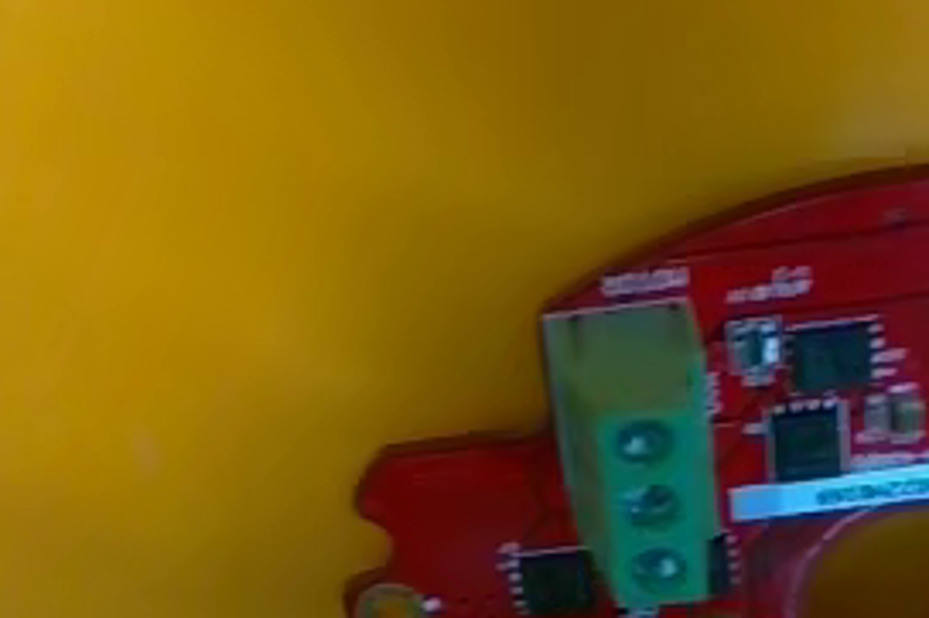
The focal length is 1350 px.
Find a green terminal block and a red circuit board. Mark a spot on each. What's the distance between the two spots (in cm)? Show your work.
Green terminal block: at (633, 411), depth: about 8.5 cm
Red circuit board: at (923, 268), depth: about 9.6 cm
Gap in the image plane: about 2.4 cm
Depth gap = 9.6 - 8.5 = 1.1 cm
Total distance = sqrt(gap in the image plane^2 + depth gap^2) = sqrt(2.4^2 + 1.1^2) = 2.6 cm
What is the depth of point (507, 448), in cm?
10.4
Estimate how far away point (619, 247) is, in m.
0.099
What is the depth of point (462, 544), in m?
0.106
